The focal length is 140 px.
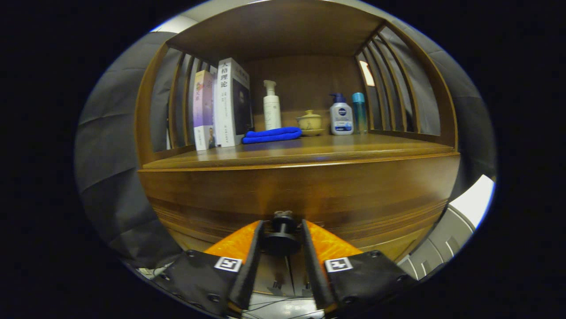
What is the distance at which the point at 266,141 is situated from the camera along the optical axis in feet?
1.03

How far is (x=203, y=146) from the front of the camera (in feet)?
0.96

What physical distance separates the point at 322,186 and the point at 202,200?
143mm

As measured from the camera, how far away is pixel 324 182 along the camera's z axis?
13.2 centimetres

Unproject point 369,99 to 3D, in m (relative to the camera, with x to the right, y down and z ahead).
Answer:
(0.273, -0.249, 0.374)

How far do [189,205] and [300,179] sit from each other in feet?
0.52

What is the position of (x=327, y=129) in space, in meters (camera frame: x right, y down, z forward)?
(0.132, -0.132, 0.438)

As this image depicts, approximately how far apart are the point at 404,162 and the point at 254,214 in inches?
7.04

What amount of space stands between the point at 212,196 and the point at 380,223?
8.11 inches

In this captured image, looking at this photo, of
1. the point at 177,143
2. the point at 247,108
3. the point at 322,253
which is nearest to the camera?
the point at 322,253

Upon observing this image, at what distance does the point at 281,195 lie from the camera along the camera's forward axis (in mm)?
140

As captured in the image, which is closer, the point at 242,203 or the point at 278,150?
the point at 242,203

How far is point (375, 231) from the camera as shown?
5.44 inches

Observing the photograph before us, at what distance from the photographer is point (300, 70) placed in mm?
394

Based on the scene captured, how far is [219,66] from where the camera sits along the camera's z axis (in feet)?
0.81

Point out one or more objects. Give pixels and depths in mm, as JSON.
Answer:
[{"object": "dark round knob", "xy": [281, 238], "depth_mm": 112}, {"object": "teal bottle", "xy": [358, 111], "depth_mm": 345}, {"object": "small lidded tea bowl", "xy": [310, 122], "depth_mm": 363}, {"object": "countertop stand upright books", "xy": [221, 106], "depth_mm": 276}, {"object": "folded blue cloth", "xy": [271, 134], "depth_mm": 318}, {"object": "white pump bottle", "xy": [271, 106], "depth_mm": 352}]

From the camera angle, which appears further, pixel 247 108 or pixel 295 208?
pixel 247 108

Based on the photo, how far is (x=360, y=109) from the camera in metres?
0.34
